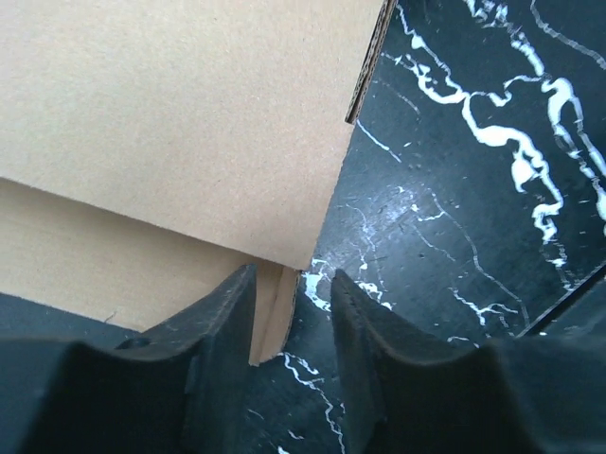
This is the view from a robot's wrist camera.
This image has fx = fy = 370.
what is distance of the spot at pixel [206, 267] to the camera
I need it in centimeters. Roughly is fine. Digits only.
19
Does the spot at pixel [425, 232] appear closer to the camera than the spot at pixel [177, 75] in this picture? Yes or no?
no
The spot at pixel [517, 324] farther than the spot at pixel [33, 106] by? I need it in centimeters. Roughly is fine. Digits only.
9
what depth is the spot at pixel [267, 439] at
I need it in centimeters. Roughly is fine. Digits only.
21
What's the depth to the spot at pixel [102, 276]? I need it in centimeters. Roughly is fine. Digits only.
19
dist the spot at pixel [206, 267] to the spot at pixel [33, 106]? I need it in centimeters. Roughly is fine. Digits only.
10
